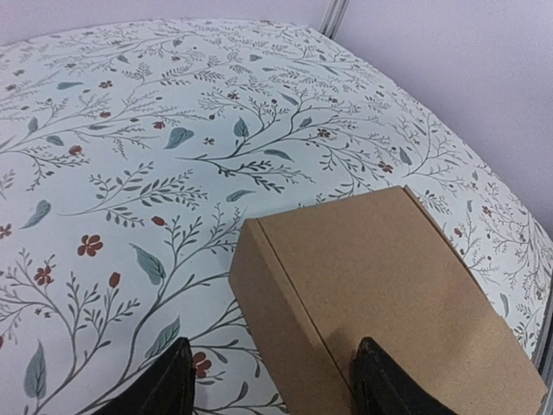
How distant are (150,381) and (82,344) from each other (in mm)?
91

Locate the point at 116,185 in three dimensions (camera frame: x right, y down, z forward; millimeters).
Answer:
(-113, -12, 190)

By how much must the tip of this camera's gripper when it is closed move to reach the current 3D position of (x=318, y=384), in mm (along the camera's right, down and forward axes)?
(17, 19, 7)

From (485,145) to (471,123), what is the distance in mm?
50

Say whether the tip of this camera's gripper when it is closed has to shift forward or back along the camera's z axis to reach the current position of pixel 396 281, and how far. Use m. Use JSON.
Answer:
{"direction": "forward", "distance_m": 0.033}

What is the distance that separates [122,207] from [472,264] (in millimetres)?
307

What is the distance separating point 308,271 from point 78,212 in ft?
0.506

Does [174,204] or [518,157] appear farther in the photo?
[518,157]

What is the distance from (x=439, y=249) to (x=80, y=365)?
0.202m

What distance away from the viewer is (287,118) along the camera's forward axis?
11.93 inches

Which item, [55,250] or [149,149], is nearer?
[55,250]

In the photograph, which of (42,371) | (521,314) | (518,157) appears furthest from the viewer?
(518,157)

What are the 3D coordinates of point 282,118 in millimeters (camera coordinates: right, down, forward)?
(8, -88, 300)

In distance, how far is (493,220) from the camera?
0.302m

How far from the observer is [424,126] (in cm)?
41.0

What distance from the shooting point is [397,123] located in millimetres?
382

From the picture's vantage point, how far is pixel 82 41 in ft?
1.070

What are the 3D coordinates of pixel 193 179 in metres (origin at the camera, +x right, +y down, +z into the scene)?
(-0.060, -0.017, 0.213)

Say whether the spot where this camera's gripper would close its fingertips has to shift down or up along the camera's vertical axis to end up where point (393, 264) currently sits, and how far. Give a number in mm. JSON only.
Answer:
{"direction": "up", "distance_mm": 23}

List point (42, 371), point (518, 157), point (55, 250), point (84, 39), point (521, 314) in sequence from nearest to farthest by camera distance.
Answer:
point (42, 371)
point (55, 250)
point (521, 314)
point (84, 39)
point (518, 157)

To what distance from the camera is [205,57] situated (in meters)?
0.358

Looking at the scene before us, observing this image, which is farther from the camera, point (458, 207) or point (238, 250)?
point (458, 207)

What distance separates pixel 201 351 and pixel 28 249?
12.6 cm

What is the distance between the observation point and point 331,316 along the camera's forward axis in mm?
109

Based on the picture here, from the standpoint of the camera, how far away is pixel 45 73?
0.843ft

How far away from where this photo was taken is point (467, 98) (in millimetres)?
455

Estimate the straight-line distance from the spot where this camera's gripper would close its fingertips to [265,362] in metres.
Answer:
0.058
